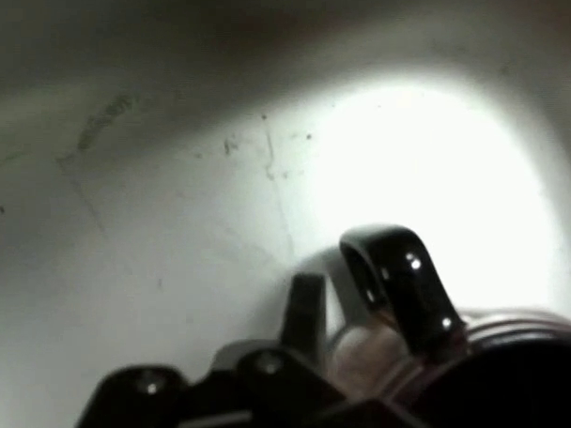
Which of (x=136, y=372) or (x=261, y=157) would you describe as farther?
(x=261, y=157)

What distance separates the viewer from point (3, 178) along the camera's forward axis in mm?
238

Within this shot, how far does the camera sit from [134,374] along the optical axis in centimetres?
11.2

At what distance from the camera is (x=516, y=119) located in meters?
0.26

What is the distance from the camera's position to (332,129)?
0.25 metres

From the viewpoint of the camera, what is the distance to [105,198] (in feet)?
0.80

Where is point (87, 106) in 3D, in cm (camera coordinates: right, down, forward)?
(-6.5, -3.6, 24.0)

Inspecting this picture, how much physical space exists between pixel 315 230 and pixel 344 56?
64mm

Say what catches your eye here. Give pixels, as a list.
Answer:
- brown mug [398,377]

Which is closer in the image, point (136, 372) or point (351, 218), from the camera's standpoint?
point (136, 372)

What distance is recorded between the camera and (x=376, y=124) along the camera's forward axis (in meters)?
0.25

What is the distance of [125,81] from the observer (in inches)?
9.47

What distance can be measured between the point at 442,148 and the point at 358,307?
0.07 m

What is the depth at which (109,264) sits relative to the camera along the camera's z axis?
9.52 inches

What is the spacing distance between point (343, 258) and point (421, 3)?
0.10 m

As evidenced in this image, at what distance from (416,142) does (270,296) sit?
0.08 m

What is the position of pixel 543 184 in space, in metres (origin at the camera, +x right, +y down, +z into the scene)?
(0.098, -0.011, 0.255)

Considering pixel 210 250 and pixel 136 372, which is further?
pixel 210 250
